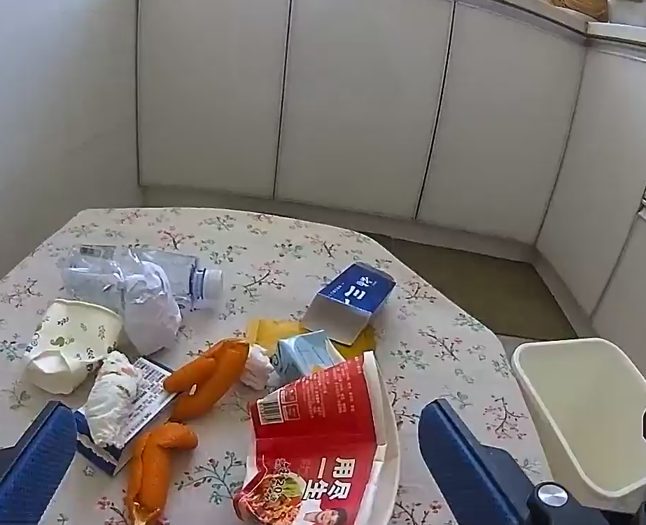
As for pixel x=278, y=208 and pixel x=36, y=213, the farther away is pixel x=278, y=208.
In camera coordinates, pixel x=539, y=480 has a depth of 31.2 centimeters.
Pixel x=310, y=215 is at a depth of 125.0 centimeters.
